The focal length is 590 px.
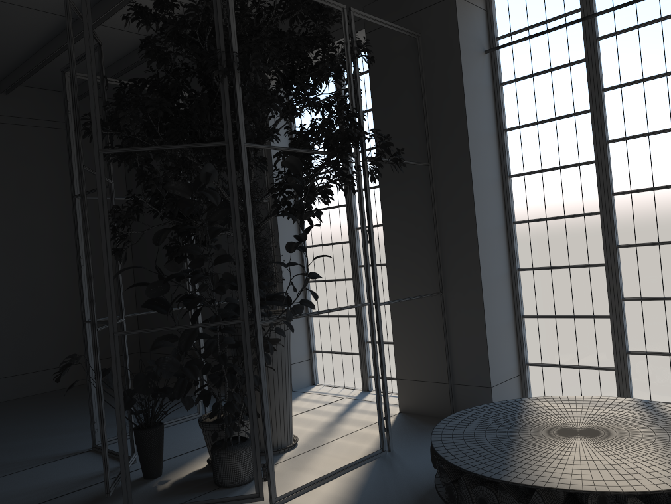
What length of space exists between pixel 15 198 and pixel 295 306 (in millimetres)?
5984

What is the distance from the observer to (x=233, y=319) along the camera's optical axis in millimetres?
4242

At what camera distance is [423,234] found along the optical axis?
5.29m

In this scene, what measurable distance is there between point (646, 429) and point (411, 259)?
2.50 metres

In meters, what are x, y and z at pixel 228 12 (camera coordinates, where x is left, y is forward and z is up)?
(0.66, 3.66, 1.48)

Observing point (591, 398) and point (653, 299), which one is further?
point (653, 299)

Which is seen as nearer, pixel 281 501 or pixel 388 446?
pixel 281 501

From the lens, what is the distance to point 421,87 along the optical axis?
5220 mm

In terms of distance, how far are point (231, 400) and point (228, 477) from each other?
1.77ft

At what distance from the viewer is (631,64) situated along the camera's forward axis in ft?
15.0

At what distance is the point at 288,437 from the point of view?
4.77m

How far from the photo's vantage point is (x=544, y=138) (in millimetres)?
5063

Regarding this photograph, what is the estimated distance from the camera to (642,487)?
259cm

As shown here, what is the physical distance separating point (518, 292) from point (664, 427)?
2.04m

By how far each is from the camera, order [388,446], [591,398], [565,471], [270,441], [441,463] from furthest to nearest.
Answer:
[388,446] → [591,398] → [270,441] → [441,463] → [565,471]

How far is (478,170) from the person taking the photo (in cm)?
500

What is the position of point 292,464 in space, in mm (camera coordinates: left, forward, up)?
(321, 4377, -1579)

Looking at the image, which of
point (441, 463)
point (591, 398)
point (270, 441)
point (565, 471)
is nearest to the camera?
point (565, 471)

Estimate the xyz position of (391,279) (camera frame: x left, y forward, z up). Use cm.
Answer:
(-53, 555, -26)

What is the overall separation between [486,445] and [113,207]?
9.60 feet

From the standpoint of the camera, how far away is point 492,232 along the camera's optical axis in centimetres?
510

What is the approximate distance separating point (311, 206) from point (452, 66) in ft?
5.87
